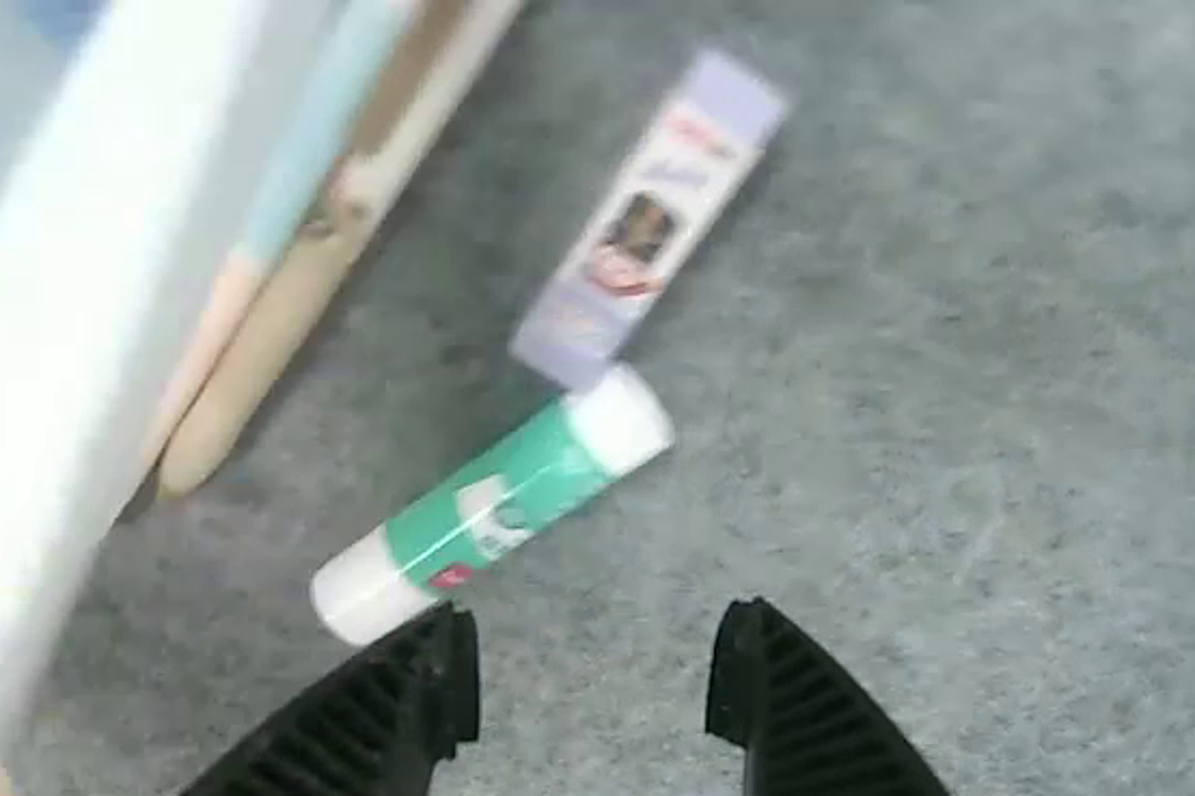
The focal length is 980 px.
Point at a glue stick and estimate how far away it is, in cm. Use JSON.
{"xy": [605, 430], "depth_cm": 17.8}
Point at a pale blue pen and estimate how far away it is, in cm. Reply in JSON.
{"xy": [359, 44], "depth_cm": 15.6}
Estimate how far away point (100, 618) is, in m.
0.23
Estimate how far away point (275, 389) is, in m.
0.20
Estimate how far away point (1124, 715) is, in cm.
22.7
